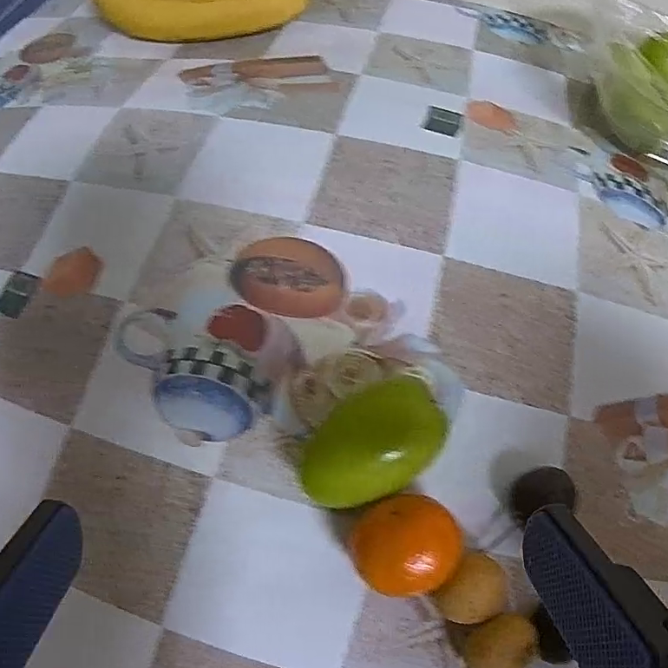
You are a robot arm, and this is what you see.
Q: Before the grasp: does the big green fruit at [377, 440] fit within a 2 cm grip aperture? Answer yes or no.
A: No
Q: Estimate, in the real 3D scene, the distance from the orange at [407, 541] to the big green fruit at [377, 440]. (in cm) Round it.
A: About 3 cm
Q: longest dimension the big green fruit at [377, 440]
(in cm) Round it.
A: About 5 cm
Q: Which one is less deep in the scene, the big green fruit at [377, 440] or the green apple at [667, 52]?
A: The big green fruit
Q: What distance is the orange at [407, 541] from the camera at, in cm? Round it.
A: About 16 cm
